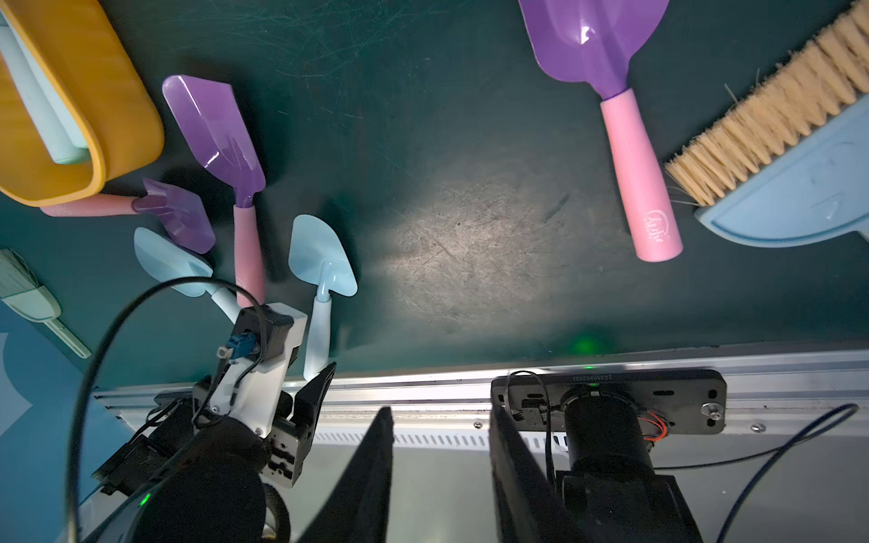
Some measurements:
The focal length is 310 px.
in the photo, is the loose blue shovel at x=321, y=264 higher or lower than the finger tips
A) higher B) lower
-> A
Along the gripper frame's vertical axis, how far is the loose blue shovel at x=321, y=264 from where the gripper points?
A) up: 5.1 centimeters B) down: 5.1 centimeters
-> B
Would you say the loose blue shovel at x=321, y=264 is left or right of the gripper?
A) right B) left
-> B
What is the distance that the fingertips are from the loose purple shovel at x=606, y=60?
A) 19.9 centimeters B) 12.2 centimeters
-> A
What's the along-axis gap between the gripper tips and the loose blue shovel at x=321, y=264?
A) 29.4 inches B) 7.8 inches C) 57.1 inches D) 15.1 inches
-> B
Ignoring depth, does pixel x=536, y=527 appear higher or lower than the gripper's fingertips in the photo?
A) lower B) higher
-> A
